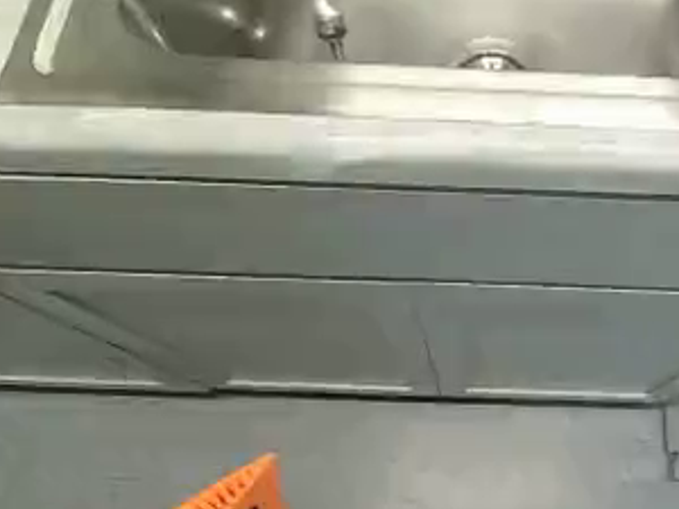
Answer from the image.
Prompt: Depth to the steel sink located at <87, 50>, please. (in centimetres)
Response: Roughly 44.1 cm from the viewpoint.

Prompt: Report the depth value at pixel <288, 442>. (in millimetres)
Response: 1125 mm, roughly.

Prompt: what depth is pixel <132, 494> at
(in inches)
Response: 45.2 in, roughly.

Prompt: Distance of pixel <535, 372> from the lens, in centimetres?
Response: It's roughly 79.6 cm from the lens.

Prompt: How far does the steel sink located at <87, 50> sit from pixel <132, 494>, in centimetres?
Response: Straight line: 96.1 cm.

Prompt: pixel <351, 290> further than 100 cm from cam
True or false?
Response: false

